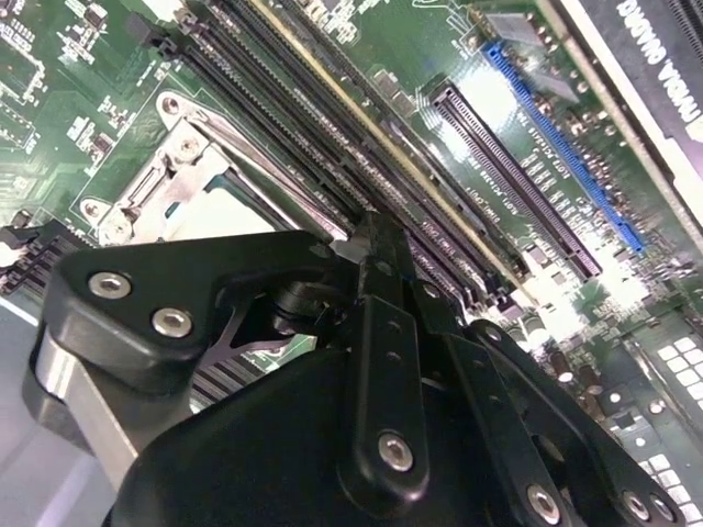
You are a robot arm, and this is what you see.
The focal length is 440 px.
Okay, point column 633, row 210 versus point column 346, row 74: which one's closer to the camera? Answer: Point column 633, row 210.
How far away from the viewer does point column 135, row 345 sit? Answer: Around 0.065 metres.
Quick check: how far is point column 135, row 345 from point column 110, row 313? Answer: Around 0.007 metres.
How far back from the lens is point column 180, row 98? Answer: Around 0.145 metres.
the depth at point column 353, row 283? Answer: Around 0.118 metres.
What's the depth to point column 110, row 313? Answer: Around 0.066 metres.
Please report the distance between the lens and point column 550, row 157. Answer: Around 0.149 metres.
